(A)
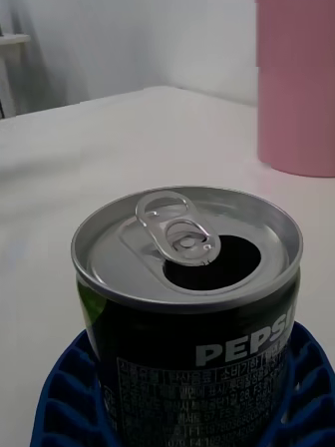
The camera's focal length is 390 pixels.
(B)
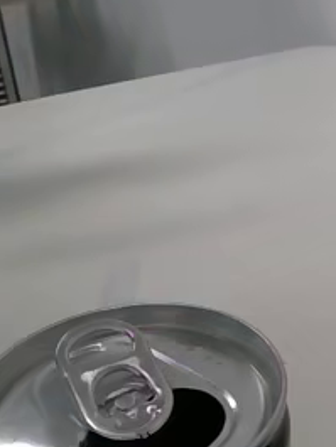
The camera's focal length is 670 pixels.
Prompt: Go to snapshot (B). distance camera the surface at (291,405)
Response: 25.0 cm

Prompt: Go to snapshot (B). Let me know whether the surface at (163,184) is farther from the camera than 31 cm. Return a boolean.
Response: True

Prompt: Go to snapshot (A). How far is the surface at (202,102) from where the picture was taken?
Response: 78.2 cm

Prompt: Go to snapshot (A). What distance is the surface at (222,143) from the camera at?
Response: 57.0 cm

